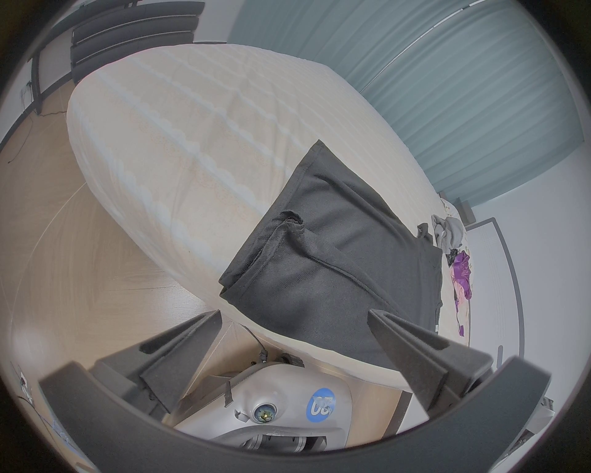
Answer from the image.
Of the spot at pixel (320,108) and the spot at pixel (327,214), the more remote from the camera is the spot at pixel (320,108).
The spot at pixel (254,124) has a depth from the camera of 21.2 cm.
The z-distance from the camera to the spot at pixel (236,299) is 13.2 cm.
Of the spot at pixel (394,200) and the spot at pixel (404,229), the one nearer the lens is the spot at pixel (404,229).
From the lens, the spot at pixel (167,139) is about 13.6 cm away.
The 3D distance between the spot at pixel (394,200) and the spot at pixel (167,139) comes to 49.2 cm.
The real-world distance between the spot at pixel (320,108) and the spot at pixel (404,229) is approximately 38.0 cm.
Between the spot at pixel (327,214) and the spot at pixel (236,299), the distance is 15.7 cm.
